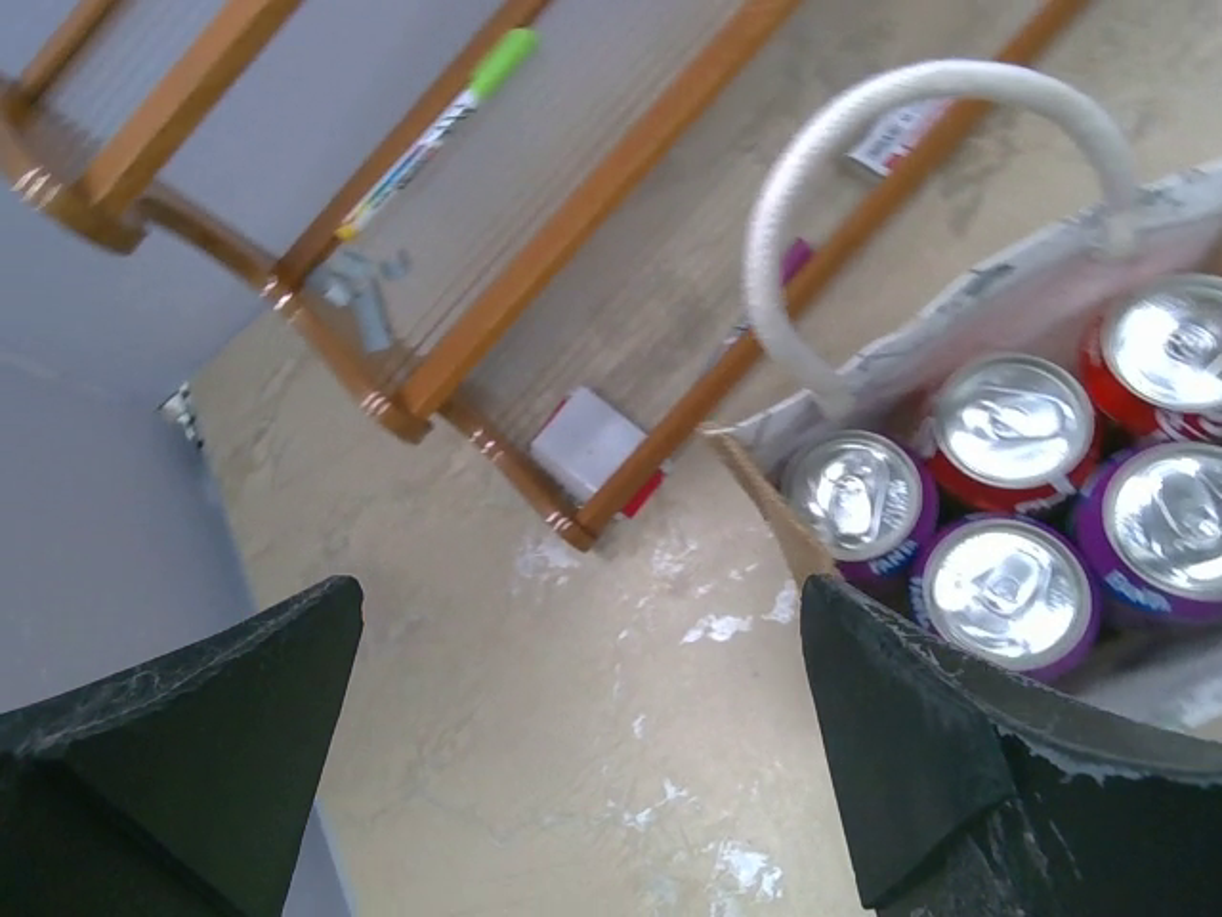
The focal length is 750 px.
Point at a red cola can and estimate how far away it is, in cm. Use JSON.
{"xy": [1152, 352], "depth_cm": 27.1}
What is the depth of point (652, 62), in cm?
35.9
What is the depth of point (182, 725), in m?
0.086
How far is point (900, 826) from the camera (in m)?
0.099
